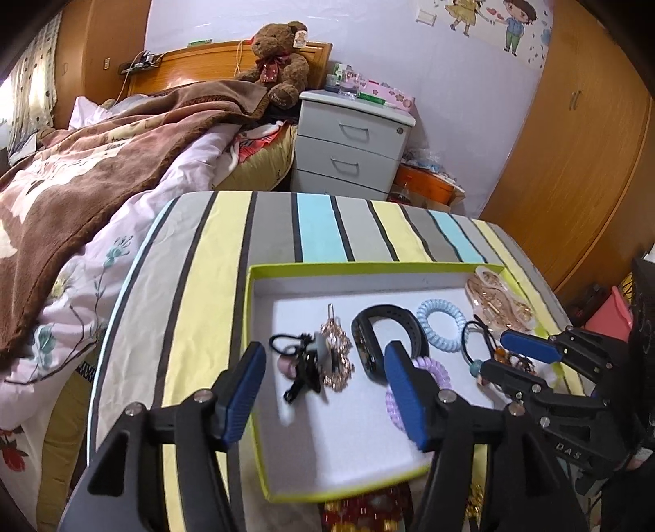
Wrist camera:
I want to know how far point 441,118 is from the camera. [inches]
38.7 in.
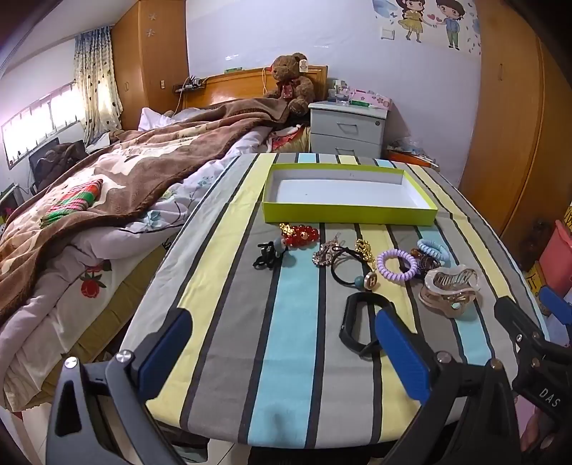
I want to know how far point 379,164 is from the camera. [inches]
20.1 in.
